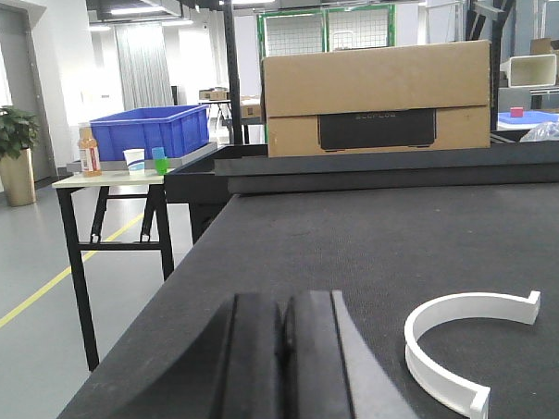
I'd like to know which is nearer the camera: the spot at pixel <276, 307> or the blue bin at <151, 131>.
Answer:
spot at pixel <276, 307>
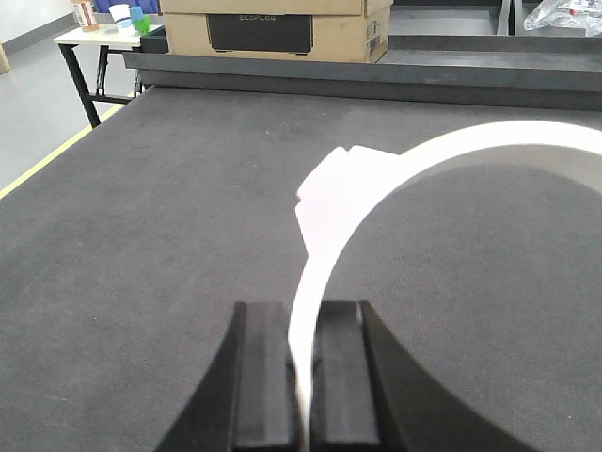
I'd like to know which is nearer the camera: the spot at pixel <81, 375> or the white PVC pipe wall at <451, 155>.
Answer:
white PVC pipe wall at <451, 155>
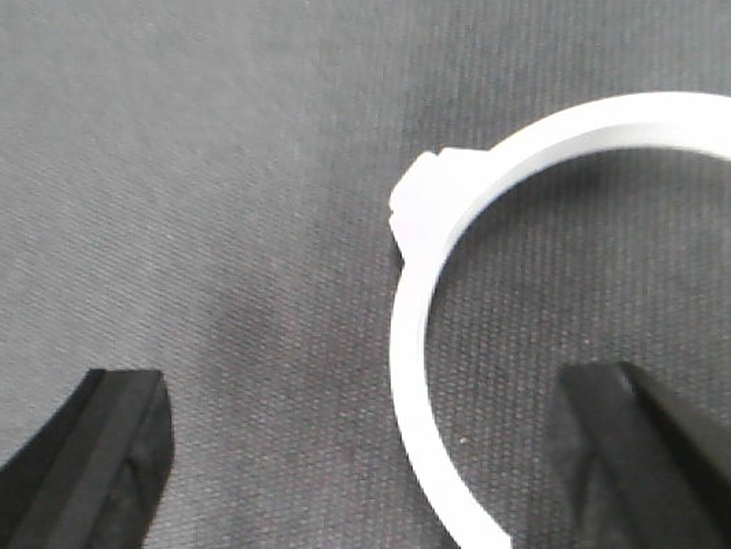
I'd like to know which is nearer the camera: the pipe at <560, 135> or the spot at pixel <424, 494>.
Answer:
pipe at <560, 135>
